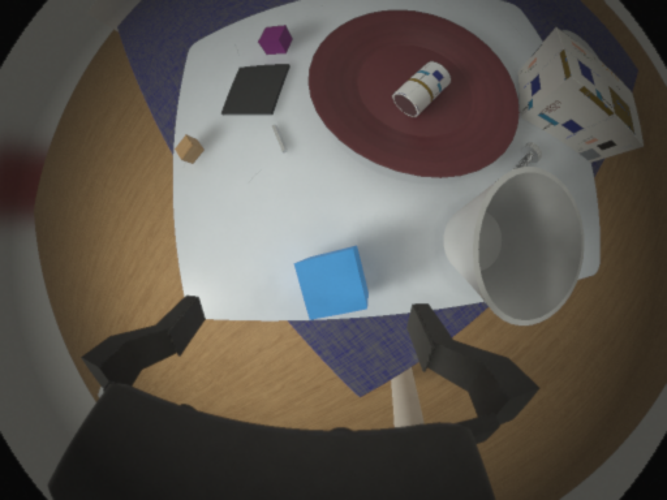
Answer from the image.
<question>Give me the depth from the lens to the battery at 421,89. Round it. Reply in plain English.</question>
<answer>The camera is 14 centimeters from the battery at 421,89.</answer>
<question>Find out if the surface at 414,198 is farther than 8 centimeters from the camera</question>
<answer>Yes.</answer>
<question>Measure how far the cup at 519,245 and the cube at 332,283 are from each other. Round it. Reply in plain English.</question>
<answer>Straight line: 15 centimeters.</answer>
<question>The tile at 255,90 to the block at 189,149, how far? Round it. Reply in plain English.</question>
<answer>roughly 9 centimeters</answer>
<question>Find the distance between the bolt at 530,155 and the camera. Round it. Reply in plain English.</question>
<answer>15 centimeters from the camera.</answer>
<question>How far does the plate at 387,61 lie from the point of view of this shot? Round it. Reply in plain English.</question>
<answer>Looks like 17 centimeters.</answer>
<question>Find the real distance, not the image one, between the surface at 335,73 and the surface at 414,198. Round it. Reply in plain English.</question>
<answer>That's roughly 13 centimeters.</answer>
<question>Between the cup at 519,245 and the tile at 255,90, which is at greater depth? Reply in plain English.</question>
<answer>The tile is deeper.</answer>
